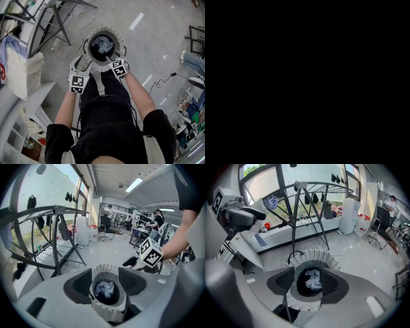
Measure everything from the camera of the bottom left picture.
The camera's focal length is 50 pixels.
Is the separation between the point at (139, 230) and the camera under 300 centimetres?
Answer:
Yes.
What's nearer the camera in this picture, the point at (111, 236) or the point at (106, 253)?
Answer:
The point at (106, 253).
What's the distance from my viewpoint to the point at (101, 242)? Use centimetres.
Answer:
About 179 centimetres.
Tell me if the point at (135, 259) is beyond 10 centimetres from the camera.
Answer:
Yes.
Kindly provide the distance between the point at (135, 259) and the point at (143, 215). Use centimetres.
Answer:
About 429 centimetres.
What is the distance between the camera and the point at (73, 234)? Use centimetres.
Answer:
About 43 centimetres.
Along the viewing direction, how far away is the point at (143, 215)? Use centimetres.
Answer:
About 266 centimetres.
